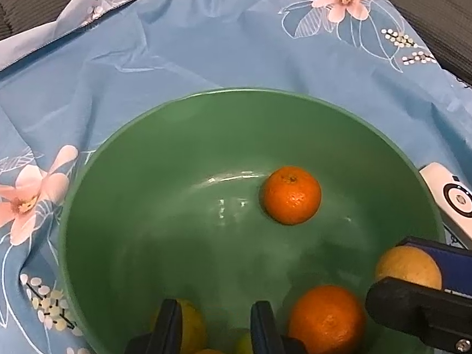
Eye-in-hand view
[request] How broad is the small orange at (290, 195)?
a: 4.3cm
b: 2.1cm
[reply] a
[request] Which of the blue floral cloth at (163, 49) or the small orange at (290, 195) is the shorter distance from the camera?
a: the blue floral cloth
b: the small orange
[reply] b
